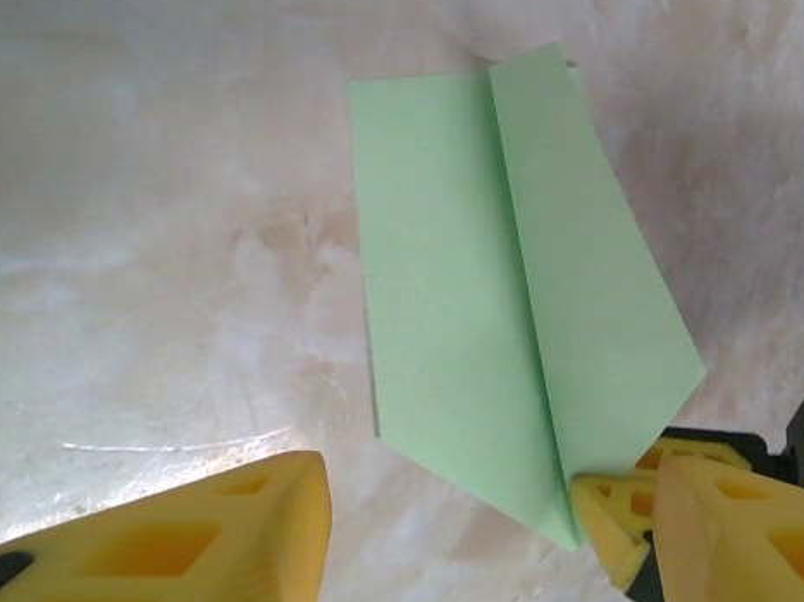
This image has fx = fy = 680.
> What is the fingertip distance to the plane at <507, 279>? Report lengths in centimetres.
13
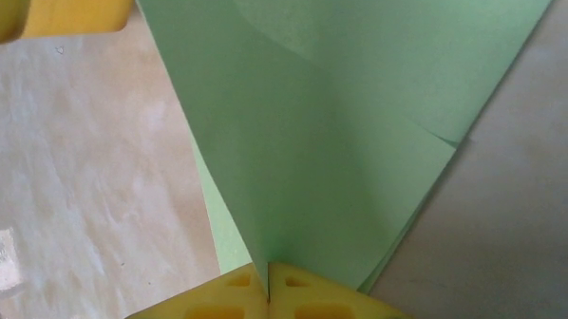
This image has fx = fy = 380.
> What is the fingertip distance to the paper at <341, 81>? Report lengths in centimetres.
5
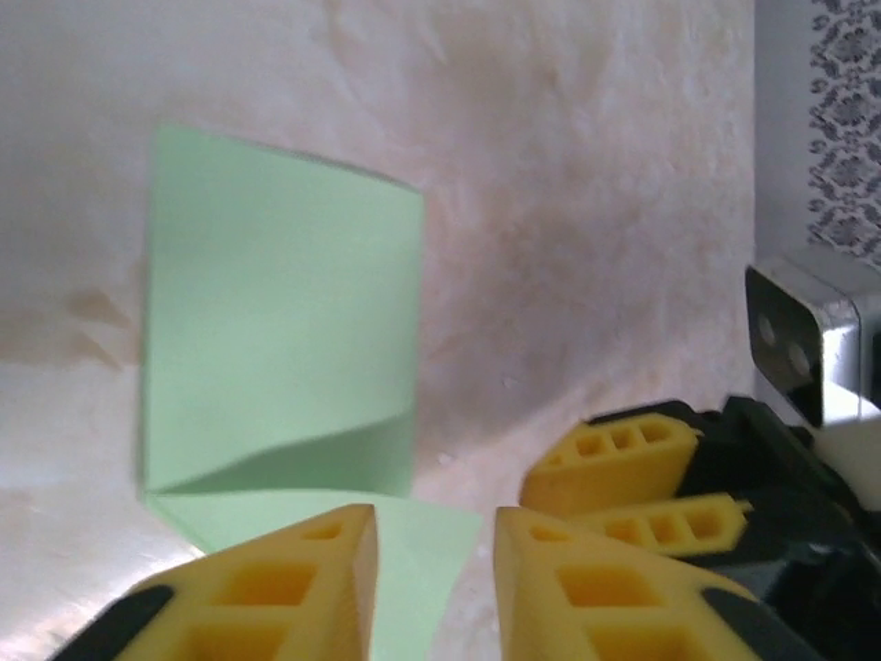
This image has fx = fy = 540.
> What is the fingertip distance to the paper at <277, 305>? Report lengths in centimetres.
10
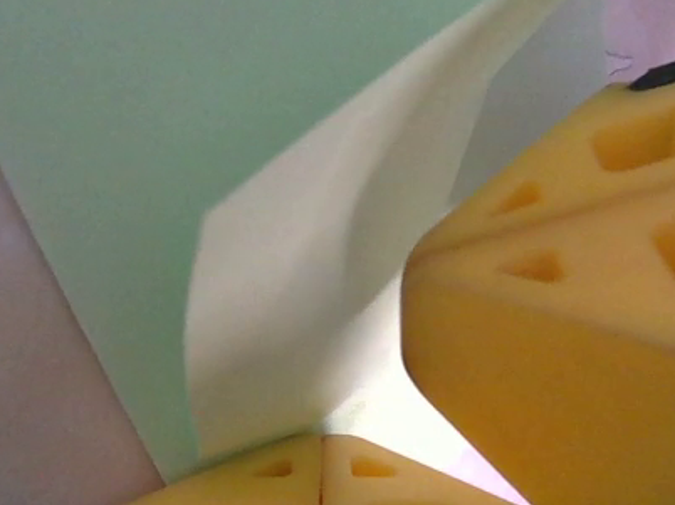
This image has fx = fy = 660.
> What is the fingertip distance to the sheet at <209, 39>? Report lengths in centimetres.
6
